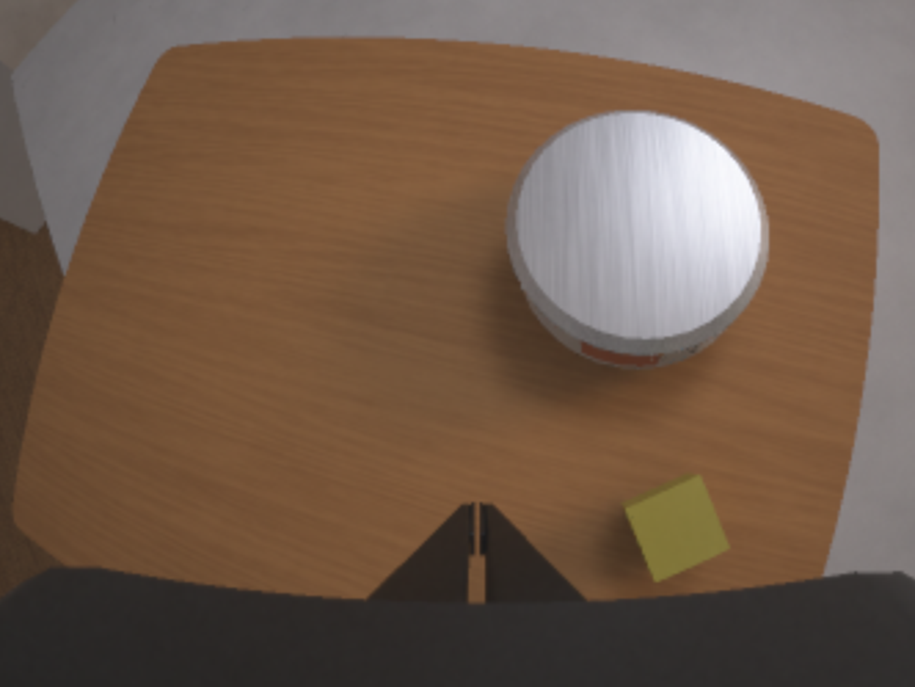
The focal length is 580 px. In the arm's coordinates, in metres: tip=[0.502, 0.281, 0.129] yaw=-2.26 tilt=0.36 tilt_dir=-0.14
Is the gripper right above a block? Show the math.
Block: at (676, 525)
Going straight down, the gripper lands at: (505, 500)
Error right in the picture ≈ 0.056 m
Error up in the picture ≈ -0.007 m
Picture right, in the arm's axes = (cos(yaw), sin(yaw)) = (cos(-2.26), sin(-2.26)) = (-0.636, -0.772)
Picture up, in the arm's axes = (-sin(yaw), cos(yaw)) = (0.772, -0.636)
Move = error right × picture right + error up × picture up = 0.056 × (-0.636, -0.772) + (-0.007) × (0.772, -0.636) = (-0.041, -0.039) m
Target = tip + move = (0.502, 0.281) + (-0.041, -0.039) = (0.461, 0.242) m
Distance to move = √((-0.041)² + (-0.039)²) = 0.057 m
Lined up (within 0.02 m)? 0.057 ≥ 0.02, so no
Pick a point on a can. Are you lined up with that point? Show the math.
Can: at (638, 238)
Going straight down, the gripper lands at: (505, 500)
Error right in the picture ≈ 0.047 m
Error up in the picture ≈ 0.079 m
Picture right, in the arm's axes = (cos(yaw), sin(yaw)) = (cos(-2.26), sin(-2.26)) = (-0.636, -0.772)
Picture up, in the arm's axes = (-sin(yaw), cos(yaw)) = (0.772, -0.636)
Move = error right × picture right + error up × picture up = 0.047 × (-0.636, -0.772) + 0.079 × (0.772, -0.636) = (0.031, -0.087) m
Target = tip + move = (0.502, 0.281) + (0.031, -0.087) = (0.533, 0.194) m
Distance to move = √(0.031² + (-0.087)²) = 0.092 m
Lined up (within 0.02 m)? 0.092 ≥ 0.02, so no
